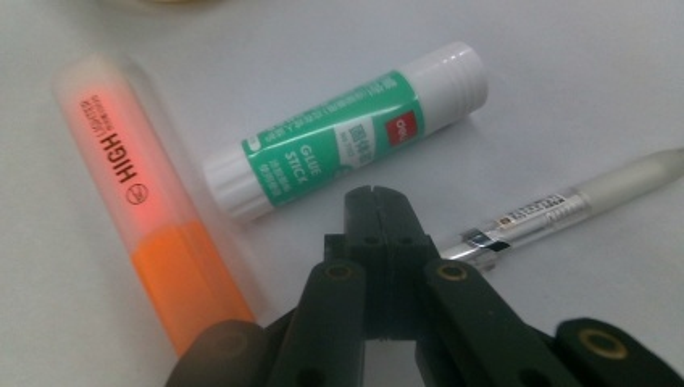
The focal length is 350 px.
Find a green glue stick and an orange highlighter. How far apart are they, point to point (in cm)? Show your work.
Green glue stick: pixel (347, 133), depth ≈ 10.8 cm
Orange highlighter: pixel (192, 292), depth ≈ 10.7 cm
Offset in the image plane ≈ 6.8 cm
Depth offset = 10.8 - 10.7 = 0.1 cm
Total distance = √(offset in the image plane² + depth offset²) = √(6.8² + 0.1²) = 6.8 cm
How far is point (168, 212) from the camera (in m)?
0.115
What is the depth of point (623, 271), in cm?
11.8
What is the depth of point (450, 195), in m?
0.127
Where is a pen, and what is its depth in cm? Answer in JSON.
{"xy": [588, 199], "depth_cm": 12.1}
